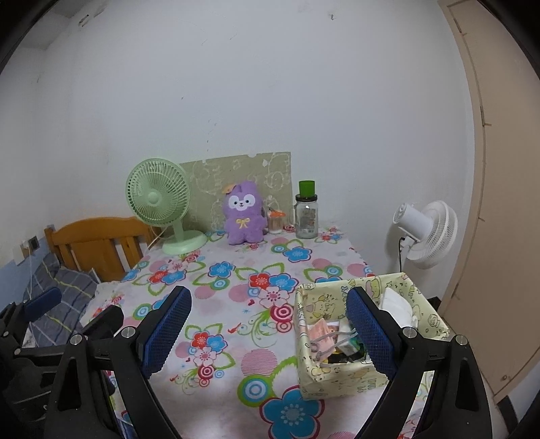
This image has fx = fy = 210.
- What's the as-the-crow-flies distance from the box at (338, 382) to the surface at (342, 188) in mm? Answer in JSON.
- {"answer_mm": 717}
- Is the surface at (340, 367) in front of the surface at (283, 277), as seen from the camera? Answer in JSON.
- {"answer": true}
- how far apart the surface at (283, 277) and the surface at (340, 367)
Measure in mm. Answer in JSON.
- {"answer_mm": 333}
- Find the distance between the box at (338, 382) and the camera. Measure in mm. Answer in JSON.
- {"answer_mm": 173}
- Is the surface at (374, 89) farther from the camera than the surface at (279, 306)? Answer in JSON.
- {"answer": true}
